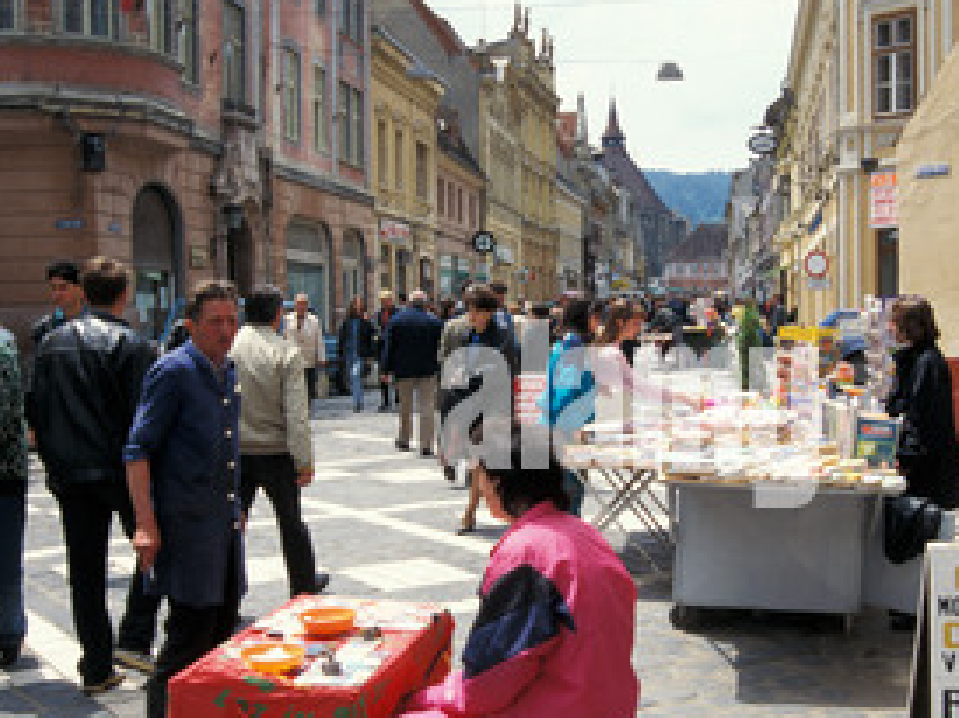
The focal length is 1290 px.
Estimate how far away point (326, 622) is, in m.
4.05
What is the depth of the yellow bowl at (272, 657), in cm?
368.4
